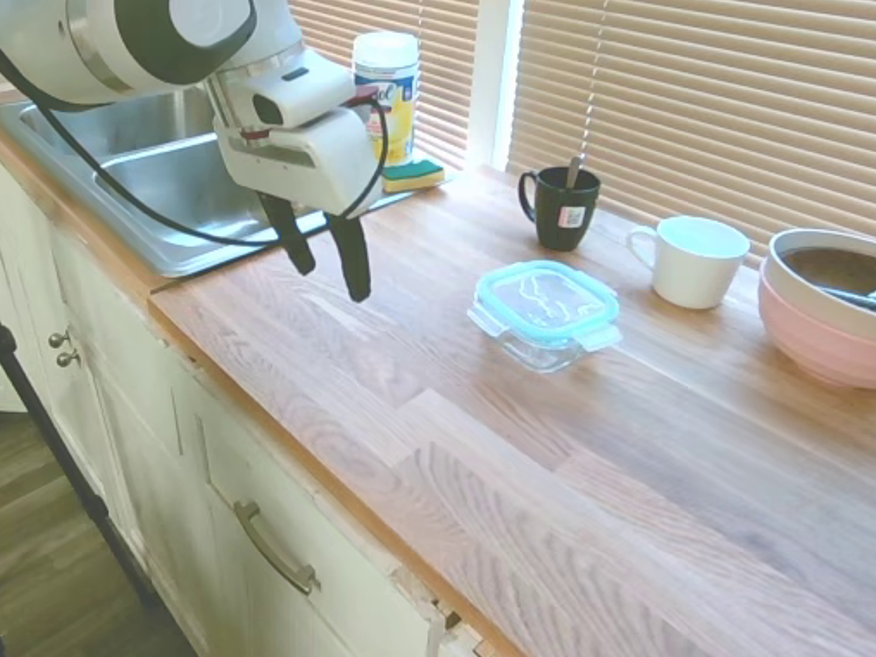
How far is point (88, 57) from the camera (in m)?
0.44
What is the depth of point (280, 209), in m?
0.64
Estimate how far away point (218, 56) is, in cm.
44.2
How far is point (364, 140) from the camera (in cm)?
51.2
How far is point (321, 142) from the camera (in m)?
0.49
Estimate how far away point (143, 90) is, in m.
0.46
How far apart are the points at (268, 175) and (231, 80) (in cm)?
10.7
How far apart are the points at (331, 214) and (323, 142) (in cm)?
8.3
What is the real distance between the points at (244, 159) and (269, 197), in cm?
4.3
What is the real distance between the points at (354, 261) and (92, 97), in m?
0.24
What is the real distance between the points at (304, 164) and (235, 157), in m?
0.12
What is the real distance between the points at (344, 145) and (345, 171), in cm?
1.9
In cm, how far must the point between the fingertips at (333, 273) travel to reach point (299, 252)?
4.4
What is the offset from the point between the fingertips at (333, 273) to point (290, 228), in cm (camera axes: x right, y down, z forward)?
-4.2, -4.3, 0.7
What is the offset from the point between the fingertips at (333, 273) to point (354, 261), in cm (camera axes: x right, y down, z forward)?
2.0, -1.3, -5.7
